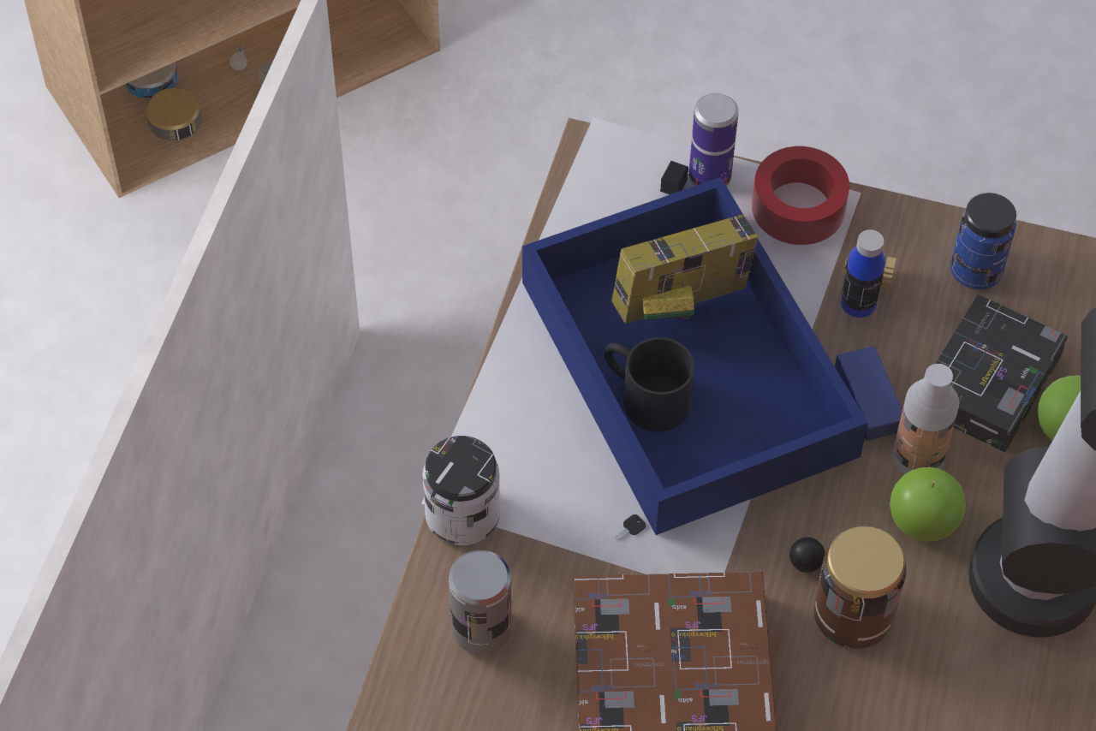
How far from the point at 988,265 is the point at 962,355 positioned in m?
0.13

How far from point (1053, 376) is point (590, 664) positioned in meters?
0.69

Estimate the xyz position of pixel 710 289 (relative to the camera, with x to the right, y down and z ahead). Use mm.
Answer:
(191, -89, 2893)

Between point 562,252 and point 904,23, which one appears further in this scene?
point 904,23

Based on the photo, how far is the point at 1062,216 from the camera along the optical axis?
381.1 cm

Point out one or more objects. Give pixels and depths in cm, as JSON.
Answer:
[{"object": "mug", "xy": [655, 382], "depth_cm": 287.7}, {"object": "jar", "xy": [984, 240], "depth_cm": 287.7}]

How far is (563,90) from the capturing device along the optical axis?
3944 millimetres

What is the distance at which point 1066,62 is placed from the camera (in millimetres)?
3984

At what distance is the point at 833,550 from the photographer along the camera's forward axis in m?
2.62

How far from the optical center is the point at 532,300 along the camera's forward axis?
2.94m

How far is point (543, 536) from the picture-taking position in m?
2.77

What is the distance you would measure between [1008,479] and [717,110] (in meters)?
0.60

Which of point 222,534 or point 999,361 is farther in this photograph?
point 222,534

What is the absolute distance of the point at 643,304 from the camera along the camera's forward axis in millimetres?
2840

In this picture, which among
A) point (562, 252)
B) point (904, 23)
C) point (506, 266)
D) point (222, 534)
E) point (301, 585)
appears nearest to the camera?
point (562, 252)

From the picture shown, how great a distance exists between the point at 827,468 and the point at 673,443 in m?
0.18

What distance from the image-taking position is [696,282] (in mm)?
2870

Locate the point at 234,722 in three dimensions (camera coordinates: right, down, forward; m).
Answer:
(-0.425, 0.482, 3.329)
